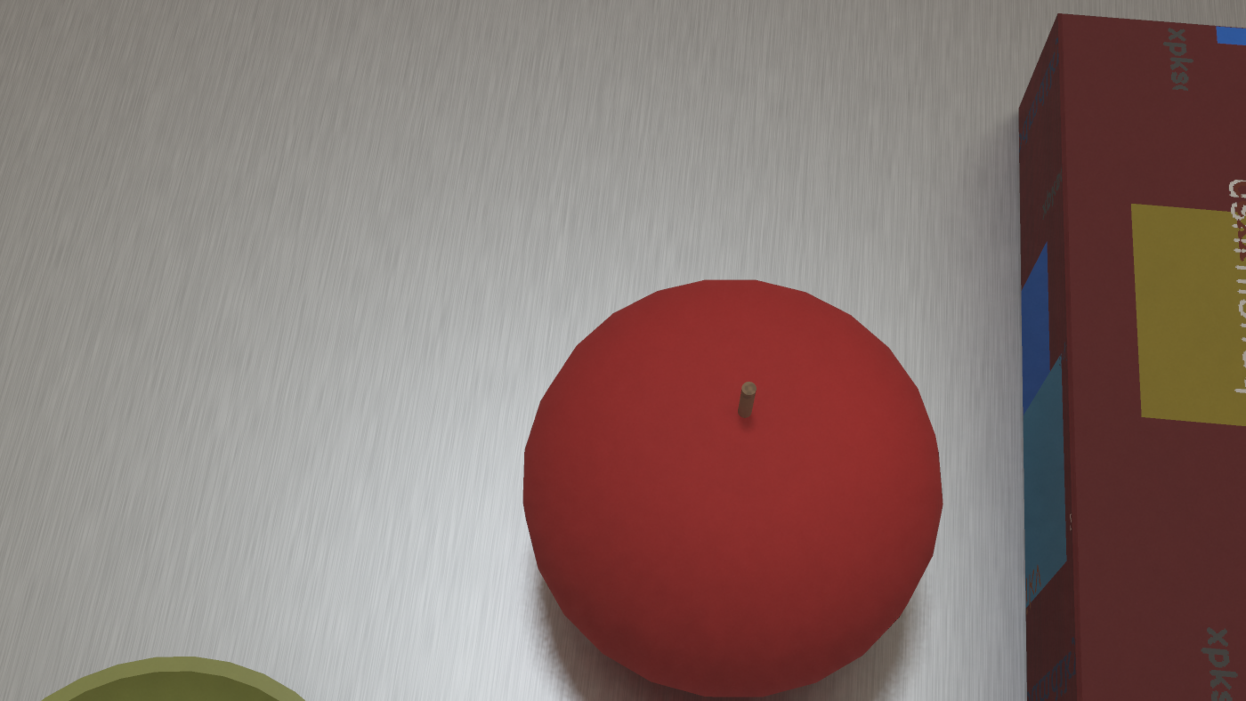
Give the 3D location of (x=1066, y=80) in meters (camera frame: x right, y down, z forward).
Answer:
(0.100, -0.061, 0.350)

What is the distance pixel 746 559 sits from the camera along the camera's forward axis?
272 millimetres

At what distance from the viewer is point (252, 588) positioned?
0.342m

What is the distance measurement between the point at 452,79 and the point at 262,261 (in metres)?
0.068

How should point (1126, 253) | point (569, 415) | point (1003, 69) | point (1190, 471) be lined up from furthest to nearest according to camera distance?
point (1003, 69), point (1126, 253), point (1190, 471), point (569, 415)

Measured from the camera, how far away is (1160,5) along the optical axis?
409 millimetres

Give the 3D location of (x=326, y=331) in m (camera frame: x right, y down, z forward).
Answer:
(-0.070, -0.005, 0.368)

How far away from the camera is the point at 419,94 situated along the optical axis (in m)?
0.396

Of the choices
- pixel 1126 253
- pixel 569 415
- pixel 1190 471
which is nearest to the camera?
pixel 569 415

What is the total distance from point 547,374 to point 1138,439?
132 millimetres

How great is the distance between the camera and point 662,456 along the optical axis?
0.904 ft

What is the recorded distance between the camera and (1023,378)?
0.362 m

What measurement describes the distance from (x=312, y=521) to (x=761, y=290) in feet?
0.388

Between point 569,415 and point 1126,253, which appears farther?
point 1126,253

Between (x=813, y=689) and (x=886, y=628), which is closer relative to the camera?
(x=886, y=628)

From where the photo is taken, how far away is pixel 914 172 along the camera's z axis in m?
0.387

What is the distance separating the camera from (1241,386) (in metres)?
0.319

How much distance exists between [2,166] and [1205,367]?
0.286 meters

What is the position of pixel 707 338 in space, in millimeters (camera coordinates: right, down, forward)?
(15, -2, 285)

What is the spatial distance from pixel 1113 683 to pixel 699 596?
0.083 metres

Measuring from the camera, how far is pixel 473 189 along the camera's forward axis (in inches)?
15.15

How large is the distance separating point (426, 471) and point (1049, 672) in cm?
14.1

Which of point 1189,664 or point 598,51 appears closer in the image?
point 1189,664
